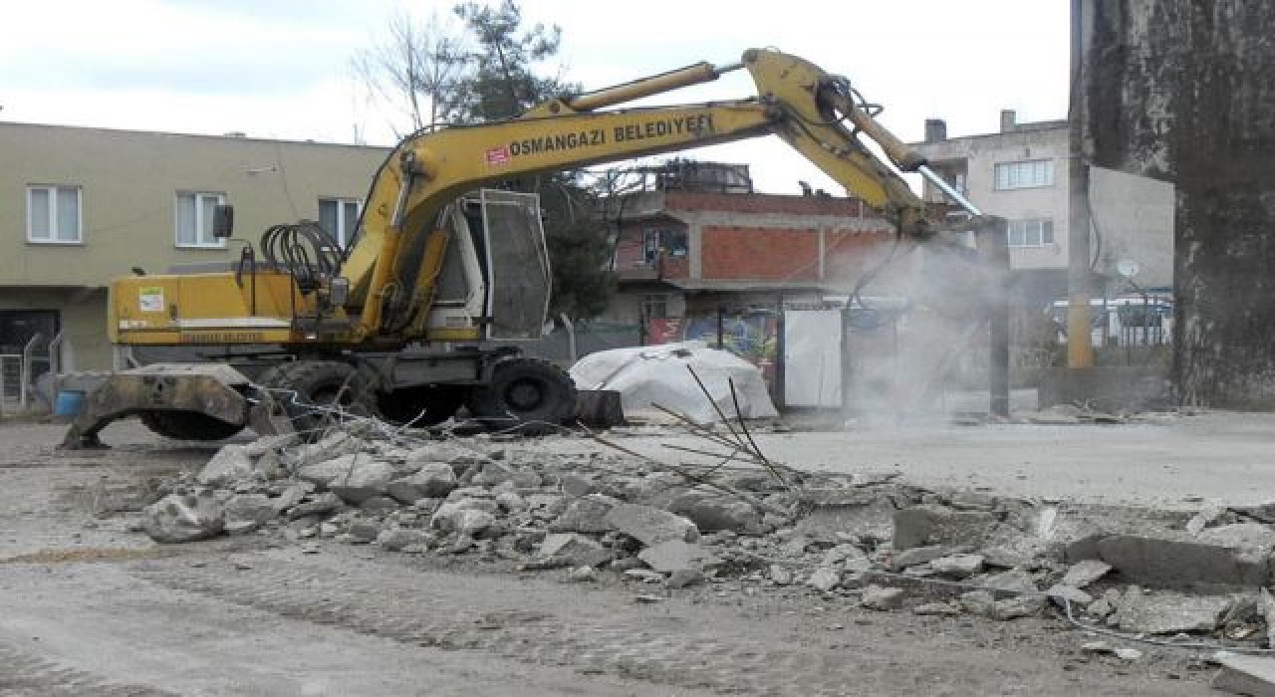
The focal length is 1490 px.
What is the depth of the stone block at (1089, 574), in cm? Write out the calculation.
Opposite edges: (1063, 585), (1104, 562)
Real span ≈ 22.0 cm
Apparent span = √((1104 - 1063)² + (585 - 562)²) = 47 px
Depth = focal length · real span / apparent span = 1490 · 22.0 / 47 = 697.4 cm
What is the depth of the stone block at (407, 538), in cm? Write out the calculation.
Opposite edges: (376, 539), (431, 541)
Real span ≈ 35.4 cm
Apparent span = √((431 - 376)² + (541 - 539)²) = 55 px
Depth = focal length · real span / apparent span = 1490 · 35.4 / 55 = 959.0 cm
